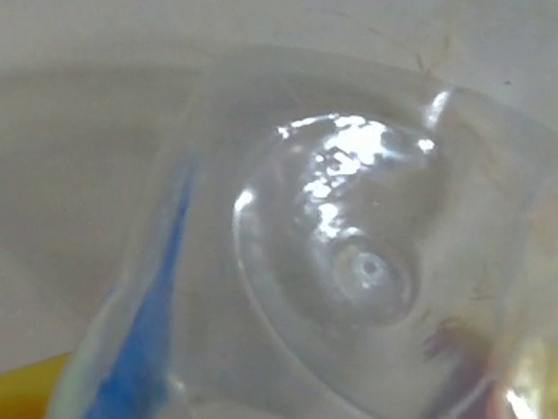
How far into the scene is the spot at (503, 65), counting from the camera? Roughly is fine.
0.06 metres

nearer the camera? the spot at (129, 36) or the spot at (20, 280)
the spot at (129, 36)

depth from camera for the spot at (459, 357)
Roughly is fine.
0.09 metres

The spot at (503, 65) and the spot at (20, 280): distance? Roughly is fine.
0.13 metres

